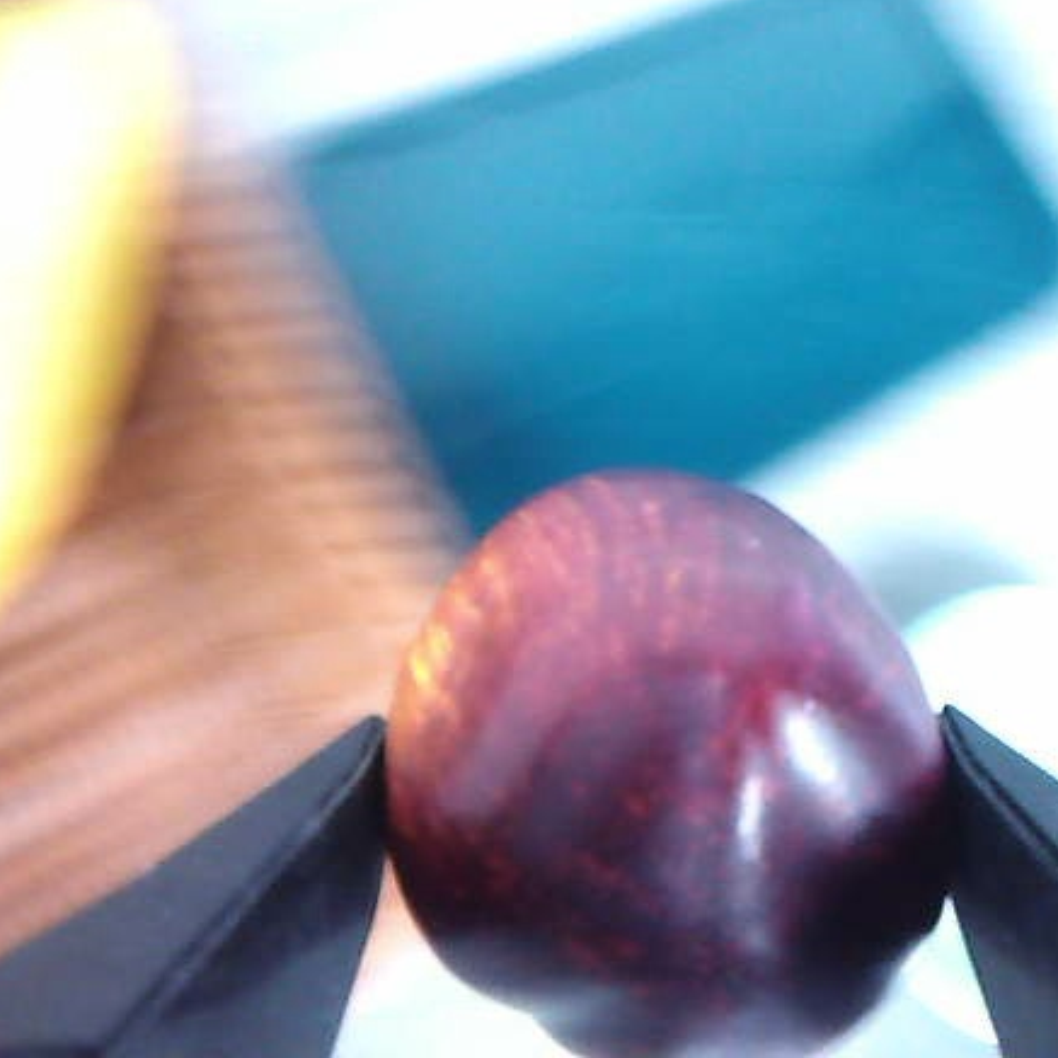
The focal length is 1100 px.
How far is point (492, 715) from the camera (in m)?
0.099
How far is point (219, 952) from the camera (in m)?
0.082
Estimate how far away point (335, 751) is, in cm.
11.1
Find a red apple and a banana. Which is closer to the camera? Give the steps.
Red apple: pixel (667, 756), depth ≈ 9.3 cm
Banana: pixel (32, 115), depth ≈ 24.6 cm
Depths: 9.3 < 24.6
Answer: red apple
